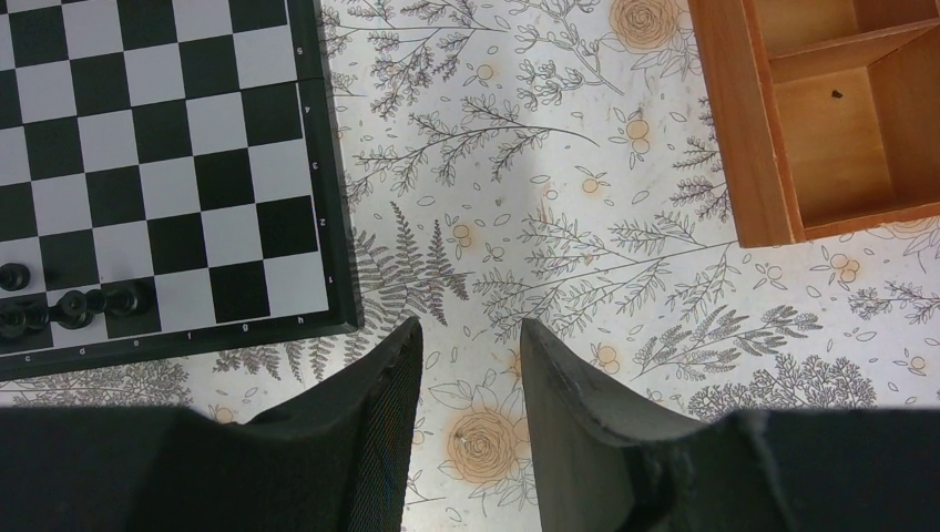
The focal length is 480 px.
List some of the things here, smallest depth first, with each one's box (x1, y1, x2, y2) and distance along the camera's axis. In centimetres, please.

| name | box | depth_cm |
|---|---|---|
| black chess piece | [23, 290, 95, 330] | 23.1 |
| black chess piece | [0, 303, 28, 339] | 25.7 |
| black chess piece | [86, 283, 151, 317] | 25.9 |
| black chess piece | [0, 263, 31, 291] | 26.4 |
| black and white chessboard | [0, 0, 356, 380] | 26.7 |
| wooden box | [689, 0, 940, 247] | 26.8 |

